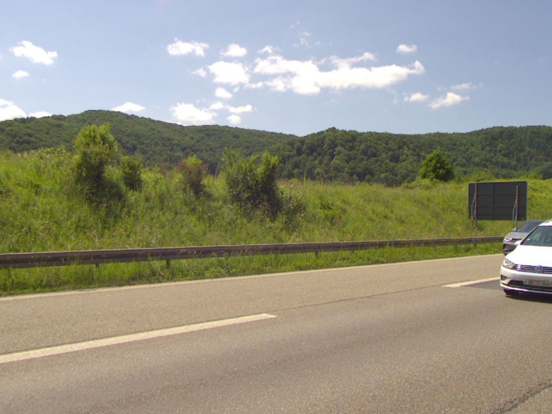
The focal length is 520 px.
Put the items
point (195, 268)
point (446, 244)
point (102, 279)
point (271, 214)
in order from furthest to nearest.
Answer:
point (446, 244) → point (271, 214) → point (195, 268) → point (102, 279)

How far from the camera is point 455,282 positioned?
12.6 meters

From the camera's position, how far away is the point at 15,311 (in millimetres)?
7992

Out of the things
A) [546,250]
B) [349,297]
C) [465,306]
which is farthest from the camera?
[546,250]

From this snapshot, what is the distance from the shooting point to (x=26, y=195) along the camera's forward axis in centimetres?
1536

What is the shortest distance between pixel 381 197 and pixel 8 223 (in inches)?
864

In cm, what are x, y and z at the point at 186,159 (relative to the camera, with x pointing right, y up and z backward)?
(-373, 187, -2127)

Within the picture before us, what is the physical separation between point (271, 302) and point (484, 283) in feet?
19.8

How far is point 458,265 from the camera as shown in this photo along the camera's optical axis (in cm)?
1770

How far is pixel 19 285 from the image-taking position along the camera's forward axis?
33.2ft

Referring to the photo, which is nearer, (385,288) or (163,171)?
(385,288)

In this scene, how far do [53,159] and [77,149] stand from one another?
2.68m

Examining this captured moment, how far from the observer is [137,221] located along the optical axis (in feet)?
56.3

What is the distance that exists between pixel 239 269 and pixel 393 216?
1566 cm

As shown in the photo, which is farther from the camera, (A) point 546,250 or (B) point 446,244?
(B) point 446,244

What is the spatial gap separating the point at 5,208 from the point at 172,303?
8.32 metres

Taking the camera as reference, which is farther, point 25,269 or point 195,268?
point 195,268

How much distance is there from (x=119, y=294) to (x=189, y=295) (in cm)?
139

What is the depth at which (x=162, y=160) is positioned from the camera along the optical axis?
20.3 meters

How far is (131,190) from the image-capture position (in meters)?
18.6

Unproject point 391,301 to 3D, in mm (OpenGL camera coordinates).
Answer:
(2094, -1667, -9632)

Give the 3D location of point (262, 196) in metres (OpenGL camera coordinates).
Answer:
(-0.63, 0.42, -22.60)

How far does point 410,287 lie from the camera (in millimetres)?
11709
